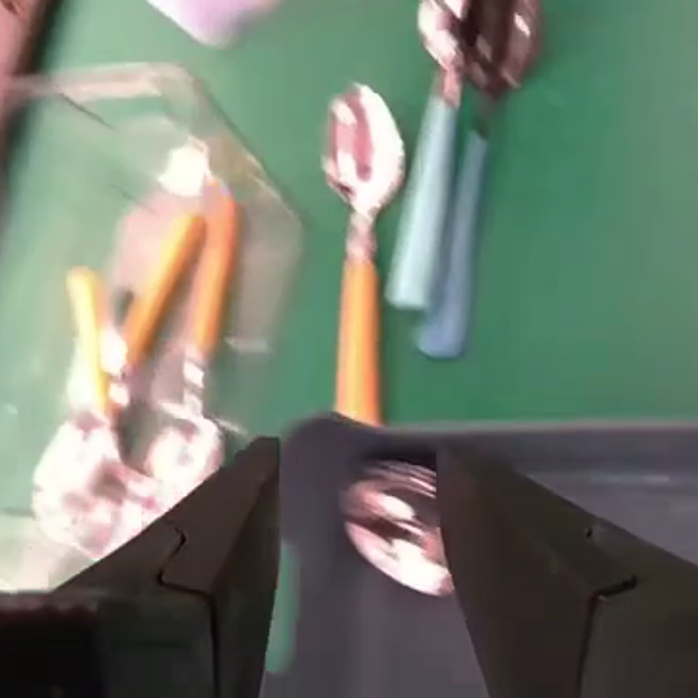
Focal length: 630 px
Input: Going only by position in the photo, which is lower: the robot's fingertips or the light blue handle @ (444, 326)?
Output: the robot's fingertips
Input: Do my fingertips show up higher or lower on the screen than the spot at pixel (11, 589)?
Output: higher
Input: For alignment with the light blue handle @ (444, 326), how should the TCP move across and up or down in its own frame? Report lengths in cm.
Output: right 5.6, down 3.3
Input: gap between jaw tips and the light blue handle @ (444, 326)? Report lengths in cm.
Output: 19.7
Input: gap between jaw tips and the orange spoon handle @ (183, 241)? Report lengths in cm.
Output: 30.2
